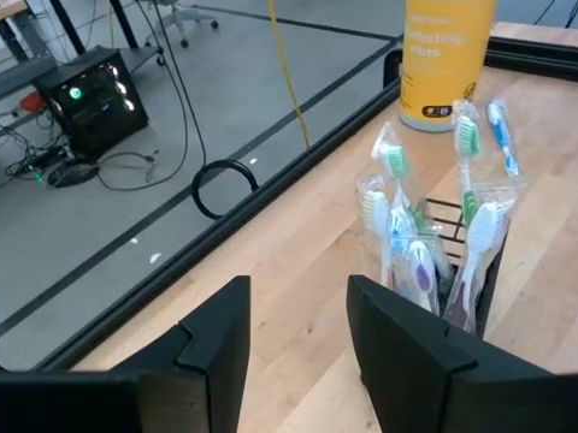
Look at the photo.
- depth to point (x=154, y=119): 253.2 cm
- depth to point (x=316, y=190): 54.4 cm
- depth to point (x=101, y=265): 167.2 cm
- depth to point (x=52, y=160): 232.3 cm
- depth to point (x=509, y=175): 50.5 cm
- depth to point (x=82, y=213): 195.1 cm
